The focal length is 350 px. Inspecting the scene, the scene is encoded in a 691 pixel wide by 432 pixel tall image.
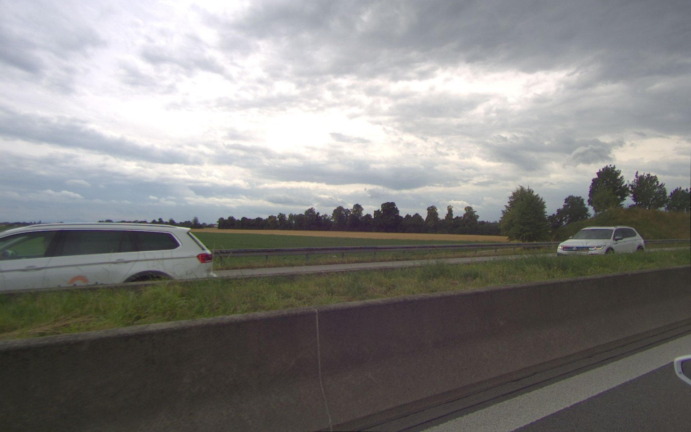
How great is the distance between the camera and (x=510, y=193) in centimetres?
5392

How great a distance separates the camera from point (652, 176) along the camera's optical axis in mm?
66985

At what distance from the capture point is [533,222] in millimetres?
42995

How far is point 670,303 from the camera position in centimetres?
560

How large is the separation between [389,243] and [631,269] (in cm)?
1419

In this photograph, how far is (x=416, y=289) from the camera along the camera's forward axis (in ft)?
12.0

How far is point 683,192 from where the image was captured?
74.3 meters

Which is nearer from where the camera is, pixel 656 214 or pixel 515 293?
pixel 515 293

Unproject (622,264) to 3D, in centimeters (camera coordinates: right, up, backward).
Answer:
(475, -76, -613)

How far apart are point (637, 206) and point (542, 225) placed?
27250 millimetres

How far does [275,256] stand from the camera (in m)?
6.36

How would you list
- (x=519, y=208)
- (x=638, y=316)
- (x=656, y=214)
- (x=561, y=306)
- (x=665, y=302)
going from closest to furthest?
(x=561, y=306) < (x=638, y=316) < (x=665, y=302) < (x=519, y=208) < (x=656, y=214)

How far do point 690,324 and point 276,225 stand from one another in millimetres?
6815

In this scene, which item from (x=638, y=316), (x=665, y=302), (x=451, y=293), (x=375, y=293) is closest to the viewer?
(x=451, y=293)

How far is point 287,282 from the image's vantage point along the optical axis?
12.6 feet

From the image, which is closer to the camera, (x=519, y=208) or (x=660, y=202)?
(x=519, y=208)

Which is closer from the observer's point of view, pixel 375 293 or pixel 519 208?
pixel 375 293

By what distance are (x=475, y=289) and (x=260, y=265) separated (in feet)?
12.6

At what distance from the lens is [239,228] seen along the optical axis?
21.6ft

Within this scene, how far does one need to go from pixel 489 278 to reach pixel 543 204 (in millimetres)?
55213

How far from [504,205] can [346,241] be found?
177ft

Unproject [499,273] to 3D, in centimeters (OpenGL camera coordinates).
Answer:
(214, -73, -499)

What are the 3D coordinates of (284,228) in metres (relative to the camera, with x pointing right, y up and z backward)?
(-1.21, -0.18, -6.79)
